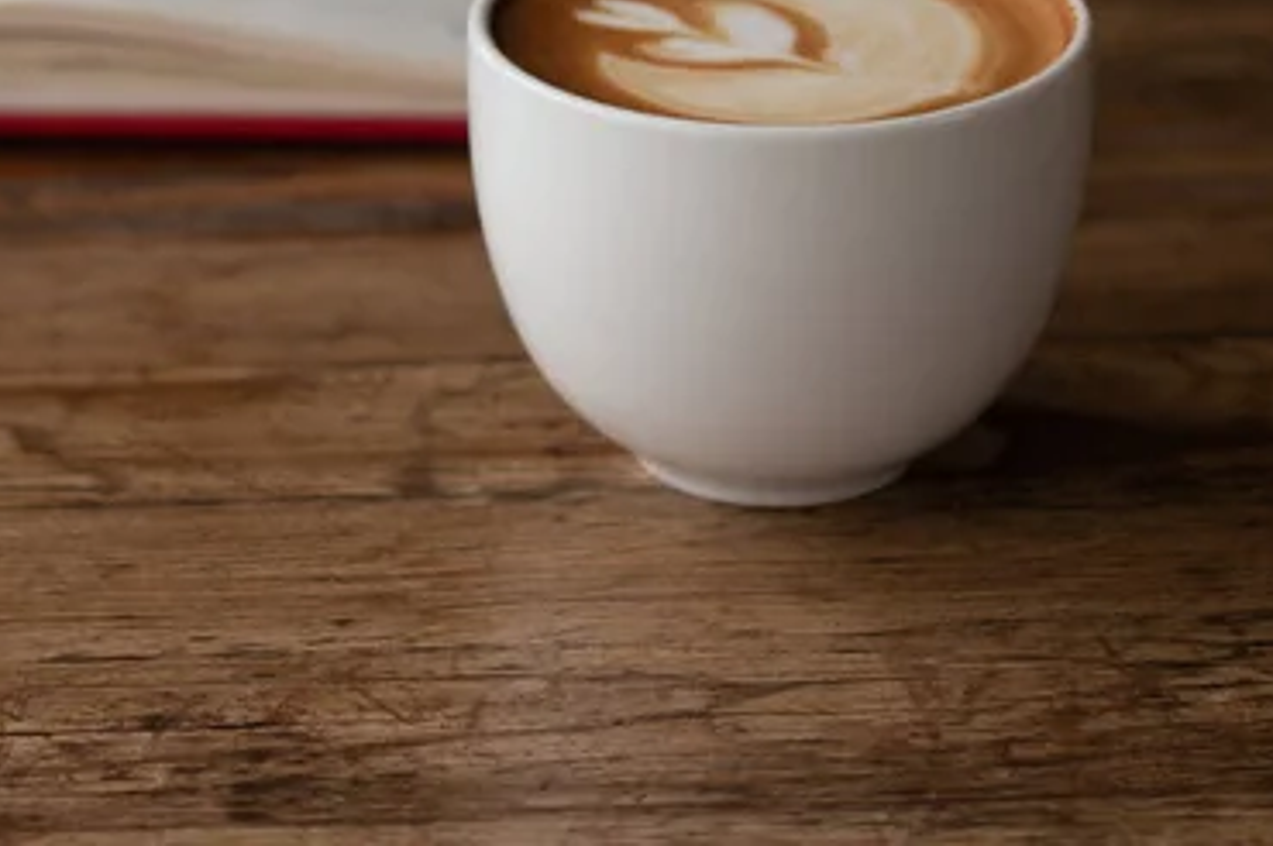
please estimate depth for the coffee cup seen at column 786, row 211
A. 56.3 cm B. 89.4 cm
A
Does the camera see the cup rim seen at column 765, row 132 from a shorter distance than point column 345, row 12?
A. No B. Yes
B
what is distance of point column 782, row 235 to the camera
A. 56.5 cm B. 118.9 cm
A
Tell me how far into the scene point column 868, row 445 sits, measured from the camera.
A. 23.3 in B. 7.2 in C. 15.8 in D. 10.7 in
A
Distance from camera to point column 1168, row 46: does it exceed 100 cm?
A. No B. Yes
A
